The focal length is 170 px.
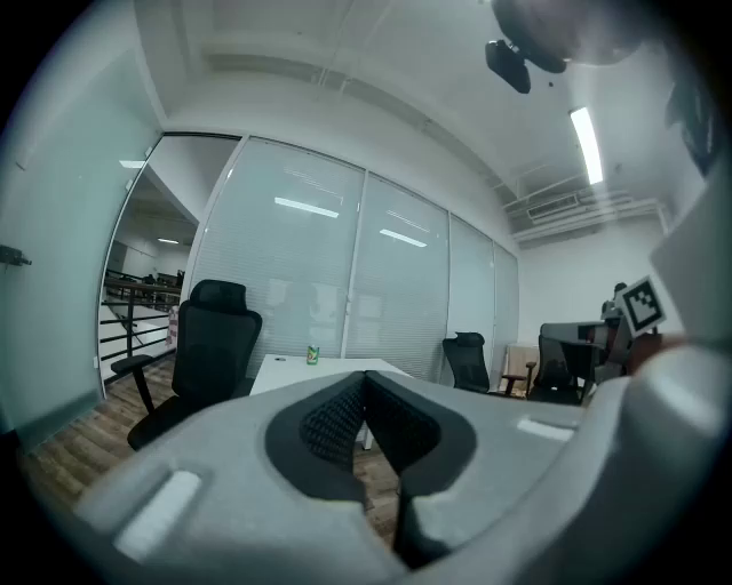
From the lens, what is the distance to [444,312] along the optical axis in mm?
1685

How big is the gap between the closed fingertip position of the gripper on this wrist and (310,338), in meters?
1.127

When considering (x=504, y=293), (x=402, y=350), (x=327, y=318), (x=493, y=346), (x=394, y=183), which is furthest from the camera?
(x=504, y=293)

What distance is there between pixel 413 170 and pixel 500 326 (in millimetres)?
2530

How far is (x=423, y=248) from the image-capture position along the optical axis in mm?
1628

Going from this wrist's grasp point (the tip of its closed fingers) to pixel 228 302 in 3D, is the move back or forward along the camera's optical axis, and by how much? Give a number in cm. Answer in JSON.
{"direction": "forward", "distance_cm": 70.1}

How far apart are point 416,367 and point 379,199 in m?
1.581

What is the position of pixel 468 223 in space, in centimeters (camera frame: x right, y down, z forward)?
(136.8, -90.2, 203.8)

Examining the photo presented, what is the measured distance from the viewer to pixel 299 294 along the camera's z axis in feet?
3.673

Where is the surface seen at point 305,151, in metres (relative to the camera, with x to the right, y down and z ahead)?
(-0.516, -1.188, 1.192)

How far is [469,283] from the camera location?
6.313 ft

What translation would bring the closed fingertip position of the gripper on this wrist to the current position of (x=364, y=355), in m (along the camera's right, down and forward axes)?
(-0.025, 0.452, 1.164)

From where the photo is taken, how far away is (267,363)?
0.778 meters

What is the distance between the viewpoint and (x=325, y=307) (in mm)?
1187

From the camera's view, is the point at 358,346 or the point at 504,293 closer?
the point at 358,346

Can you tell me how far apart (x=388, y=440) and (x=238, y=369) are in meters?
1.039

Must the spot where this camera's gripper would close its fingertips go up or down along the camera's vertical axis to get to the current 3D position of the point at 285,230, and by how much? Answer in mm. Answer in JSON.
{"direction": "up", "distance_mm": 474}

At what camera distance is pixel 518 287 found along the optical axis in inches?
107.42

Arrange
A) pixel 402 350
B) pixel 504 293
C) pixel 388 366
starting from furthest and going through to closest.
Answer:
1. pixel 504 293
2. pixel 402 350
3. pixel 388 366

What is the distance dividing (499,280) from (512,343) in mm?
1243

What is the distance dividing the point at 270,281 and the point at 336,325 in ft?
1.783

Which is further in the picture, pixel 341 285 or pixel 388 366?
pixel 341 285

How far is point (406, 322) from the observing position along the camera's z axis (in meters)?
1.465

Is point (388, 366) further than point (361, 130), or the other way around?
point (361, 130)

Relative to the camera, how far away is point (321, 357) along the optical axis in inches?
45.18

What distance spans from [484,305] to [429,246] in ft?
3.991

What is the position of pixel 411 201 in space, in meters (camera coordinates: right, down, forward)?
(0.457, -0.910, 1.622)
